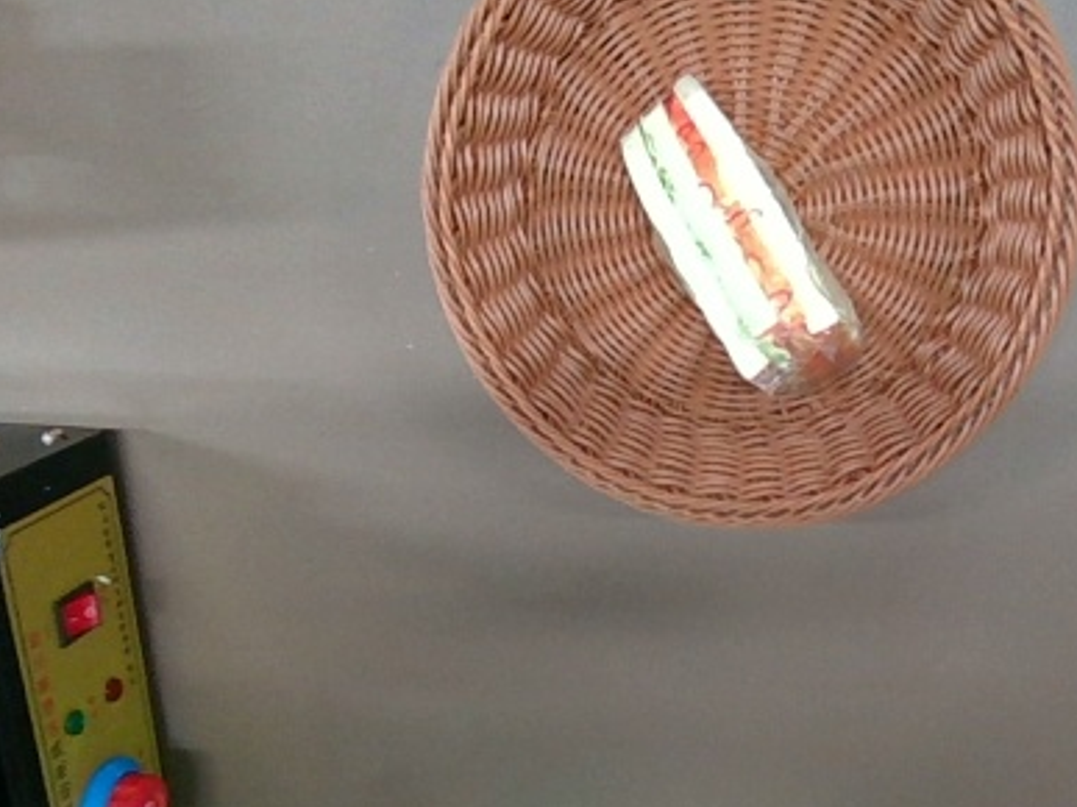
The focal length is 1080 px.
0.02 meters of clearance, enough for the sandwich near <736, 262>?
no

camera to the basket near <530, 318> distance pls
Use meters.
0.535 meters

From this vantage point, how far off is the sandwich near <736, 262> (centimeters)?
44.3 centimeters

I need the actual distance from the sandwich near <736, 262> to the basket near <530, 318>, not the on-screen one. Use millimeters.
136 millimeters

